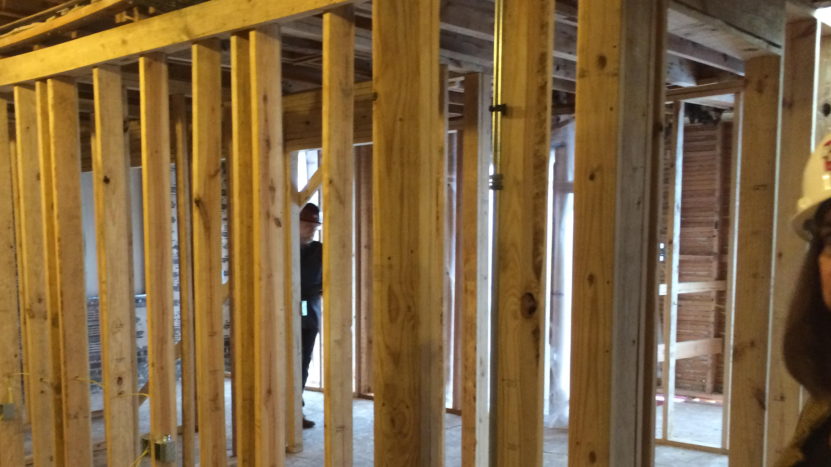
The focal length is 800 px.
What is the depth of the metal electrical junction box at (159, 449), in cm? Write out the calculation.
Edge pixels: (141, 447), (177, 447)
Physical span ≈ 15.9 cm
Span in the image = 177 - 141 = 36 px
Depth = focal length × physical span / span in the image = 800 × 15.9 / 36 = 353.3 cm
